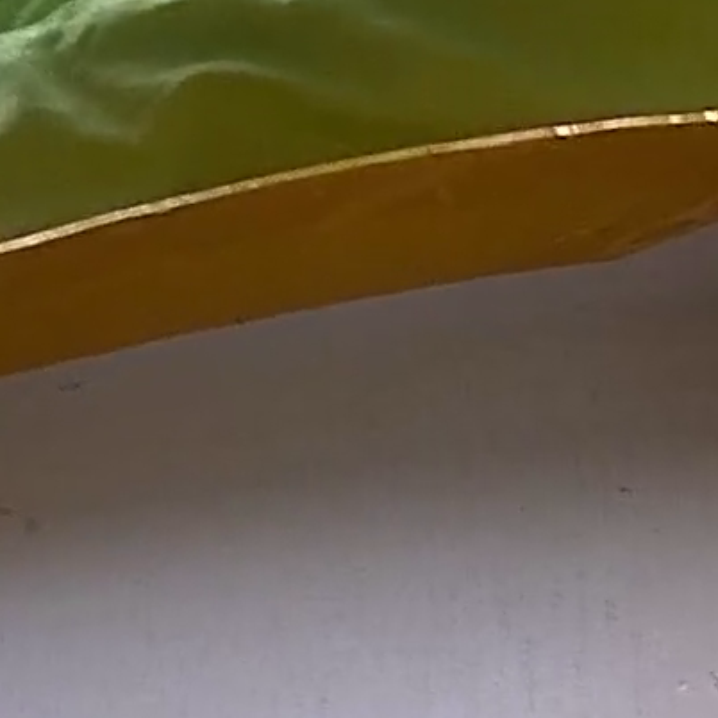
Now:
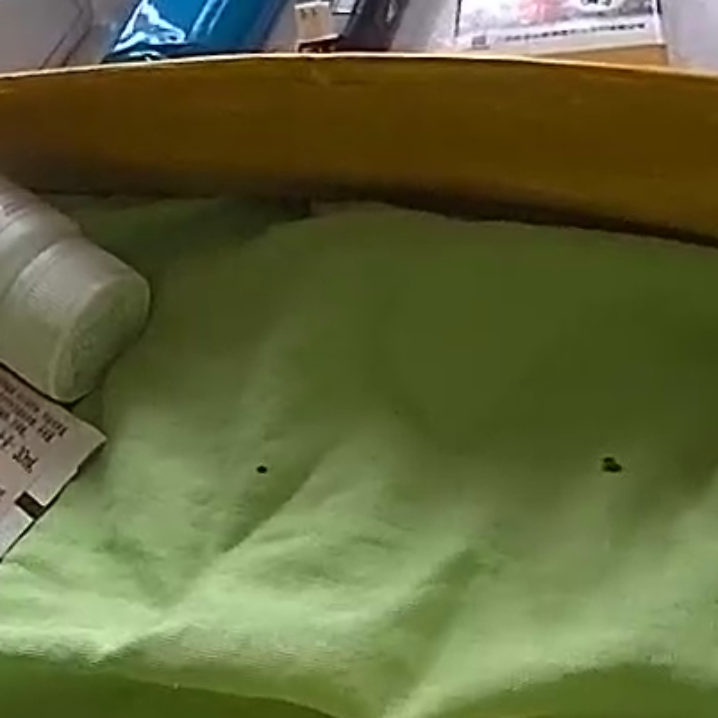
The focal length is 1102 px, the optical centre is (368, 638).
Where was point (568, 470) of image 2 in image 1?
out of view
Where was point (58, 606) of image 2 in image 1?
out of view
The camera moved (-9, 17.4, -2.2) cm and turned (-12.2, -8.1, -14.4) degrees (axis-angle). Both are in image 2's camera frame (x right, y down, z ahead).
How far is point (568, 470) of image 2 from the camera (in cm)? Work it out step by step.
Match in image 1: out of view, so can't triangulate
Depth by eye ≈ 16.2 cm
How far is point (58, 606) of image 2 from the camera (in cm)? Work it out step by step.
Match in image 1: out of view, so can't triangulate
Depth by eye ≈ 18.0 cm
